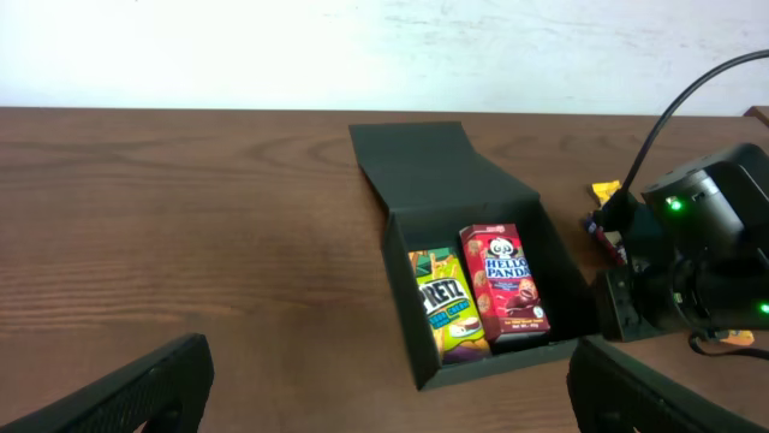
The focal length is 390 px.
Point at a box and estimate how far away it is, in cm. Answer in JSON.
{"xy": [445, 191], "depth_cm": 50.1}
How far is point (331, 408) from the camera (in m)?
0.39
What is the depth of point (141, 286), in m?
0.43
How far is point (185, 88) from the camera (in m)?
0.62
